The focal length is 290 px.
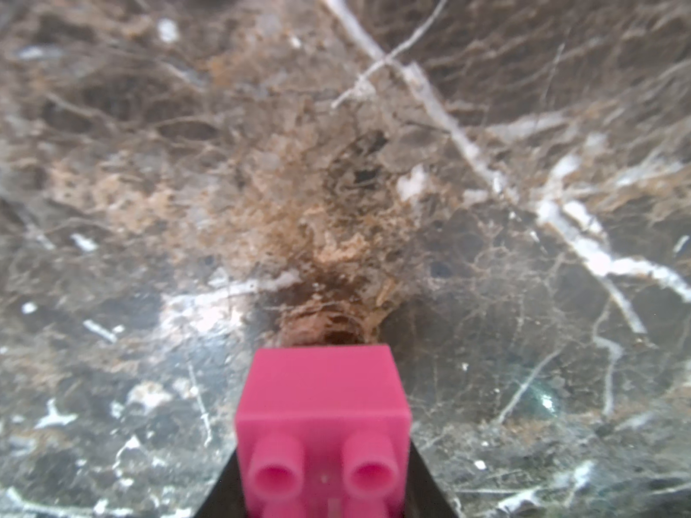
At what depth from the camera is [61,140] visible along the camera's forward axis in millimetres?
68

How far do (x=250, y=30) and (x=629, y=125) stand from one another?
0.10 metres

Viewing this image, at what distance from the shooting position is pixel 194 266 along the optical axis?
8.3 centimetres

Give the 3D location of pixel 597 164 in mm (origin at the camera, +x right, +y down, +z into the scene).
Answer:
(70, -24, 86)

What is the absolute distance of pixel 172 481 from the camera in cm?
11.2

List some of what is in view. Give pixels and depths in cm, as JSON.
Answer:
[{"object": "pink lego brick", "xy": [323, 404], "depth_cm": 5.9}]

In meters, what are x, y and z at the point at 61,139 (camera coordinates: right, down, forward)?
(-0.072, -0.028, 0.068)

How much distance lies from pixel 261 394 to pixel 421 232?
0.06 m

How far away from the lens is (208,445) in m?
0.11

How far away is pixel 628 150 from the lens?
8.5 centimetres

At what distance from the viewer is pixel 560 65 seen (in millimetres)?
76

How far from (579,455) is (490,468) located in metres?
0.04

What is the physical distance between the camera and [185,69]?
67 millimetres

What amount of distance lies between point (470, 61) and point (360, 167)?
0.114 feet

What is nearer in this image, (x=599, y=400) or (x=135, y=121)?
(x=135, y=121)

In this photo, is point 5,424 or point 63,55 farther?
point 5,424

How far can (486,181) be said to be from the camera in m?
0.08
